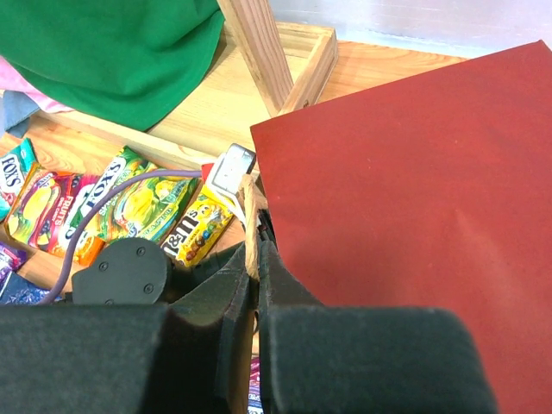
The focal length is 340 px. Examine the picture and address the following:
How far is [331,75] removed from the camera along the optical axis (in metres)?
0.469

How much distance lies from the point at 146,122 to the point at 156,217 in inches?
6.59

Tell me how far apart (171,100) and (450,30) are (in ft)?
1.318

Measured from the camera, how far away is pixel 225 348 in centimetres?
5.0

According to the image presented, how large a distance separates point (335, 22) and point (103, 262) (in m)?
0.447

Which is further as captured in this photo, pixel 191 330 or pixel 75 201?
pixel 75 201

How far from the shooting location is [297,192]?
0.261 meters

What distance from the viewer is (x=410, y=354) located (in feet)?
0.100

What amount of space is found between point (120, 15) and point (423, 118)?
41.6cm

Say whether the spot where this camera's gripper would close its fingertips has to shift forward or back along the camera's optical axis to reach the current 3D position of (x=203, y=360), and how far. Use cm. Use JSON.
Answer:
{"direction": "back", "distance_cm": 9.9}

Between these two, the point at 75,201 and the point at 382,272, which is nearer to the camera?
the point at 382,272

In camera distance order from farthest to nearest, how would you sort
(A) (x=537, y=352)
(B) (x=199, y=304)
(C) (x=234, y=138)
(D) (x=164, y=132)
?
(D) (x=164, y=132) > (C) (x=234, y=138) > (A) (x=537, y=352) > (B) (x=199, y=304)

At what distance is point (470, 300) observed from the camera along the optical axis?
18.7cm

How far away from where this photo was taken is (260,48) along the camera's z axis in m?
0.329

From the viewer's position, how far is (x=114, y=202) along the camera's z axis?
45.1 centimetres

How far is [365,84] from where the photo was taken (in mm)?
452

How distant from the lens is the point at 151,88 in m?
0.521

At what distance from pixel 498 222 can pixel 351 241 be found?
0.087 m

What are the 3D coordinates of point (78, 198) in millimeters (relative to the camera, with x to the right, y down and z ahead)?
(-283, -9, 481)

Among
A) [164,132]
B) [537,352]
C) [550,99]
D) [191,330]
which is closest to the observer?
[191,330]

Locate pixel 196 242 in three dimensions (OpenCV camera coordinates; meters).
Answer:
(-0.095, 0.046, 0.411)

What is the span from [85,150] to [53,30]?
19.1 cm

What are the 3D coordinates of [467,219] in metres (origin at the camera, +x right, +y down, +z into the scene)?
(0.119, 0.009, 0.204)

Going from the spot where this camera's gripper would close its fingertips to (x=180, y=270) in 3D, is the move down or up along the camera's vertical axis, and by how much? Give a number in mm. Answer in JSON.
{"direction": "down", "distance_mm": 26}

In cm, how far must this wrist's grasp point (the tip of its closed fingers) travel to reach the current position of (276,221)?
11.2

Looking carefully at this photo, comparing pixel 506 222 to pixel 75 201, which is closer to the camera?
pixel 506 222

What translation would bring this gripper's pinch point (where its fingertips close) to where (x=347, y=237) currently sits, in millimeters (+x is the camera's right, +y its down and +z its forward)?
(57, 3, 81)
